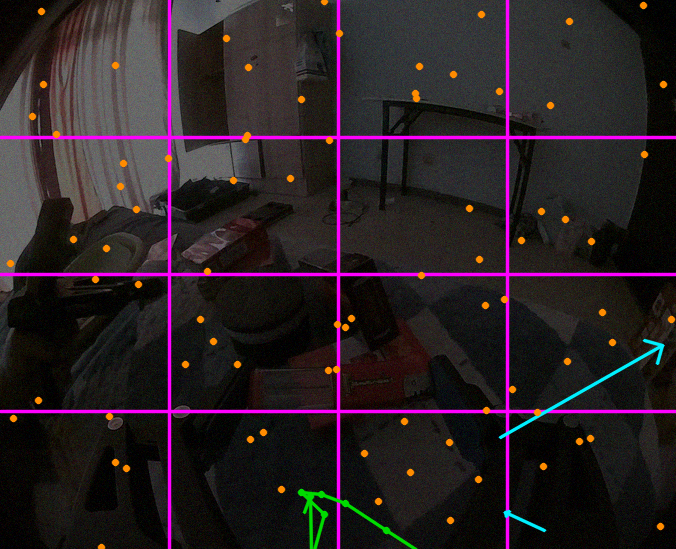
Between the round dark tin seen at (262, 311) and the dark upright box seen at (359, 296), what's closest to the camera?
The dark upright box
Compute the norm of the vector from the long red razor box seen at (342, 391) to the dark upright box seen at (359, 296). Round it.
7 cm
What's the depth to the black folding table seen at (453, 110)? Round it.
112 cm
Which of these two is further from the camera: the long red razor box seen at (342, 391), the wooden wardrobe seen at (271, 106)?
The wooden wardrobe
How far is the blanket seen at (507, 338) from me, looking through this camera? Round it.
20 cm
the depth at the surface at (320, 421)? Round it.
15 cm
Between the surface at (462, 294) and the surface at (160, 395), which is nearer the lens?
The surface at (160, 395)
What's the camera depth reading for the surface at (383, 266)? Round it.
30 cm
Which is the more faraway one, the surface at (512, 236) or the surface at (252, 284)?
The surface at (512, 236)
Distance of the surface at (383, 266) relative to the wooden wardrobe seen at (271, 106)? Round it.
184 cm
